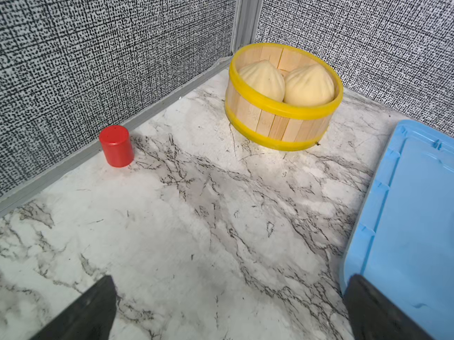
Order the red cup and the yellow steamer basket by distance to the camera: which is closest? red cup
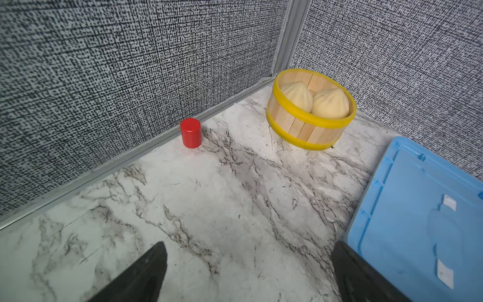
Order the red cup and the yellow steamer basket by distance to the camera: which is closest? red cup
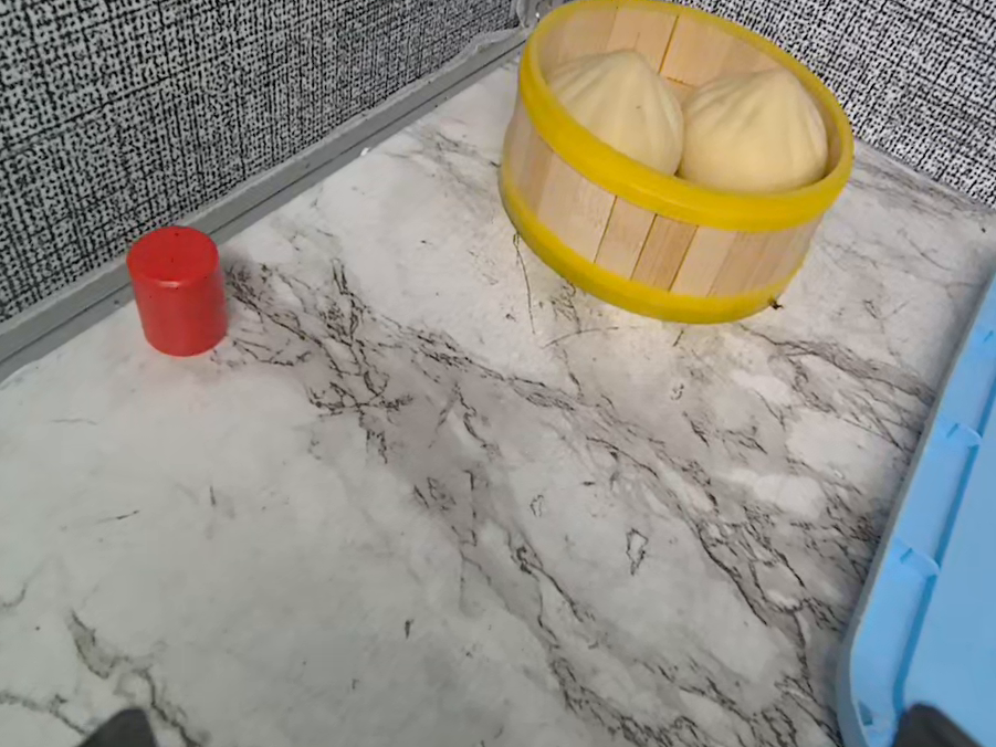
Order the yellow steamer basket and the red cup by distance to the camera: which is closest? red cup
